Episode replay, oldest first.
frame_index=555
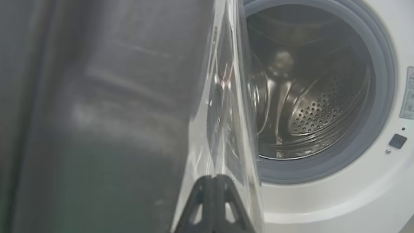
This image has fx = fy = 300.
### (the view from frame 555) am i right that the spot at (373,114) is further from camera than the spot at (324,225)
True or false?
false

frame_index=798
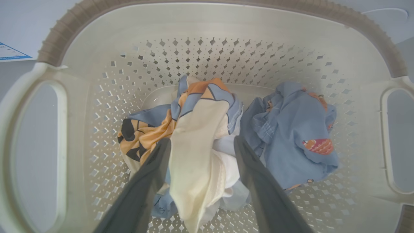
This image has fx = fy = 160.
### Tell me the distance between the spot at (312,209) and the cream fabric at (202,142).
approx 18.2 centimeters

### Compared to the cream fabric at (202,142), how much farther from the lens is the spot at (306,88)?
The spot at (306,88) is 7.4 centimeters farther back.

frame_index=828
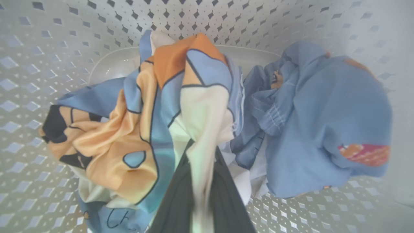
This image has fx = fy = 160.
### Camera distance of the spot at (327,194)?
About 16.0 centimeters from the camera.

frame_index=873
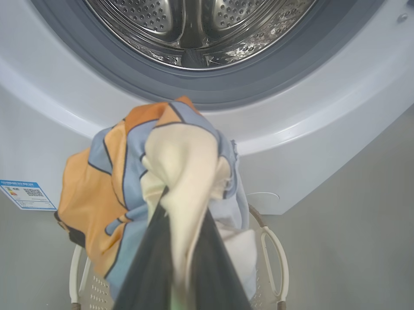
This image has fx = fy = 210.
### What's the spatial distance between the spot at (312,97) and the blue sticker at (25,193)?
Roughly 46.4 centimeters in a straight line.

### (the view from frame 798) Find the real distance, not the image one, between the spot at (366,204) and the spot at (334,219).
About 3.8 centimeters apart.

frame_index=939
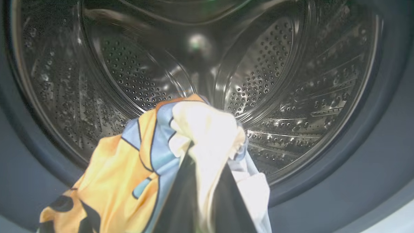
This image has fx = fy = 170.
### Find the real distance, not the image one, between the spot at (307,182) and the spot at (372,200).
I'd say 6.3 centimeters.

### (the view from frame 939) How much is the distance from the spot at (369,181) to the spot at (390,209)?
~2.3 centimeters

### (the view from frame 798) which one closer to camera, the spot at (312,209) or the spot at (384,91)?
The spot at (384,91), it seems.

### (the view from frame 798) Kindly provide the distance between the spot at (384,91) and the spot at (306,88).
Looks like 7.2 centimeters.

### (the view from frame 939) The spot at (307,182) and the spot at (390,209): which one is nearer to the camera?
The spot at (390,209) is nearer.

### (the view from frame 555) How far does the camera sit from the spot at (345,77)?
Close to 46.4 centimeters.

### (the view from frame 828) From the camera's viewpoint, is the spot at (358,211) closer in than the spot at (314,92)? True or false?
false

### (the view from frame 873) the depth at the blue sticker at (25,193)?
About 33.3 centimeters.

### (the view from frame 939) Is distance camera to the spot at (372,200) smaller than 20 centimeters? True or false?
true

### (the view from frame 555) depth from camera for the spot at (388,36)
Its depth is about 41.9 centimeters.

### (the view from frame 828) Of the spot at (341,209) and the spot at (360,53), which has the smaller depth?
Pretty sure it's the spot at (360,53).

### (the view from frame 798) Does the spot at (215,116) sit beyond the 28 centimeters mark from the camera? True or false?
false

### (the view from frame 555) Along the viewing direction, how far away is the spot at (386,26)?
Estimated at 41.5 centimeters.

